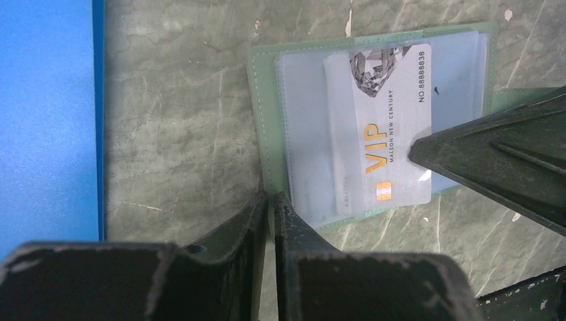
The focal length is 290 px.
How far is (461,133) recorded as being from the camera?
0.140 meters

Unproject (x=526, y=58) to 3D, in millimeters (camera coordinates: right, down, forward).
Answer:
(169, -72, 197)

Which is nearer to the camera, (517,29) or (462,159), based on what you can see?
(462,159)

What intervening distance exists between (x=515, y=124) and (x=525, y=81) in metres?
0.105

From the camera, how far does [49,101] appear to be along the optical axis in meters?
0.099

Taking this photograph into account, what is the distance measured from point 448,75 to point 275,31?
0.107 metres

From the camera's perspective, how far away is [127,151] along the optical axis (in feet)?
0.409

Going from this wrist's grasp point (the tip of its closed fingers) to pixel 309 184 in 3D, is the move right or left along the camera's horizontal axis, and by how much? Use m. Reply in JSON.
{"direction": "right", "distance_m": 0.021}

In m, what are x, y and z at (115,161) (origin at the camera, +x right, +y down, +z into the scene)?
(-0.072, 0.000, 0.124)

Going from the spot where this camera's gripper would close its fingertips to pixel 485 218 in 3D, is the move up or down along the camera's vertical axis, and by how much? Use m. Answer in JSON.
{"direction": "down", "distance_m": 0.027}

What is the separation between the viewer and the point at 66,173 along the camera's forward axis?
10.9cm

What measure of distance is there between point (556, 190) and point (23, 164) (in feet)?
0.721

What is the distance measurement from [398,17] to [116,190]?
16.6 centimetres

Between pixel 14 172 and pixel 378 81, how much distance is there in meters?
0.162

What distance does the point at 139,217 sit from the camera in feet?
0.437

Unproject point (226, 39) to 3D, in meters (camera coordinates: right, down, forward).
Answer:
(-0.025, -0.055, 0.127)

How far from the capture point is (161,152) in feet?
0.426

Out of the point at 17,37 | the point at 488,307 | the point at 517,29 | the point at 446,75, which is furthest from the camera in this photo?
the point at 488,307

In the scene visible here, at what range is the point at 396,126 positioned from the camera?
0.519 ft

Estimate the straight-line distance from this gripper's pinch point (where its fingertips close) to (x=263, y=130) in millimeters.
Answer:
34

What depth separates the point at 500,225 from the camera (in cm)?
23.5

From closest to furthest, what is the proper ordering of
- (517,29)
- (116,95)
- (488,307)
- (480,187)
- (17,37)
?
(17,37), (116,95), (480,187), (517,29), (488,307)

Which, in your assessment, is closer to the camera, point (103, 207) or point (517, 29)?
point (103, 207)

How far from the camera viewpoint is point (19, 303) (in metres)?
0.031

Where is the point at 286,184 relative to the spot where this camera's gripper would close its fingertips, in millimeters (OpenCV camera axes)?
(8, -6, 3)

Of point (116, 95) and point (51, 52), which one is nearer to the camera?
point (51, 52)

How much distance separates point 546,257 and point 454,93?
22.7cm
